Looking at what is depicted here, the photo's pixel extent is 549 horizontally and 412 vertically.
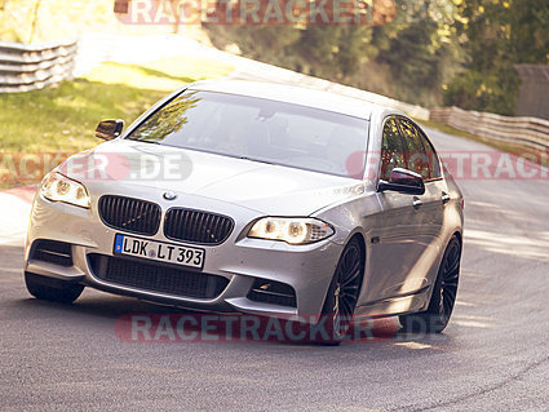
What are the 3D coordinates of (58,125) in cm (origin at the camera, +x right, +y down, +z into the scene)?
(-382, -142, 4825)

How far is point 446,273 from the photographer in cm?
2114

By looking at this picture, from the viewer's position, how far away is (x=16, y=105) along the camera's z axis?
169 ft

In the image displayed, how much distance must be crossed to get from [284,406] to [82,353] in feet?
5.90

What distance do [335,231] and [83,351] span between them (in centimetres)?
231

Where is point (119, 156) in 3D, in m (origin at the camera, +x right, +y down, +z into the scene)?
(-1.02, -0.32, 17.99)

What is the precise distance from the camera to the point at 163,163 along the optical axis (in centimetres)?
1763

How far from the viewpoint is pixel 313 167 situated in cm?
1823

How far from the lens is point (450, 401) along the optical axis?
15.0 m

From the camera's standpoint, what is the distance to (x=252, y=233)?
642 inches

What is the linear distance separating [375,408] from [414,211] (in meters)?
5.43

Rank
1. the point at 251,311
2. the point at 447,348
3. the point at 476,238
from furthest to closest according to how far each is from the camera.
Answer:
the point at 476,238
the point at 447,348
the point at 251,311

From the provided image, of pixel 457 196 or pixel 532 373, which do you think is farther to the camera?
pixel 457 196

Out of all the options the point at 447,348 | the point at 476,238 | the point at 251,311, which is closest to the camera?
the point at 251,311

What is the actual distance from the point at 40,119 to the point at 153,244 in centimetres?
3283

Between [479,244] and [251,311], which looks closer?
[251,311]

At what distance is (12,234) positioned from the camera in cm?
2571

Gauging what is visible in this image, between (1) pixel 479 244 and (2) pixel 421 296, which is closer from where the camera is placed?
(2) pixel 421 296

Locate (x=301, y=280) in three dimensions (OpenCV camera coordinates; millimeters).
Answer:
(162, 447, 16251)

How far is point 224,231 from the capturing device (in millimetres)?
16267

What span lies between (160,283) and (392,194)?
2816 mm

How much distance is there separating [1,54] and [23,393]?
131 ft

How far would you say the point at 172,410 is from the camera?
12.7 meters
